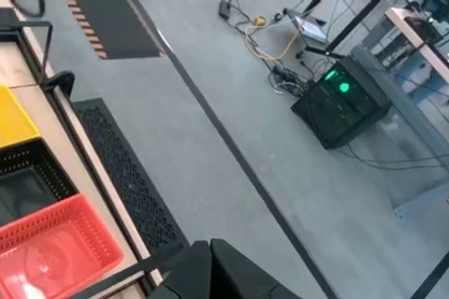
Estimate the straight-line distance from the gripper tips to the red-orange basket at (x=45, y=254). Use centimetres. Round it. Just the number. 43
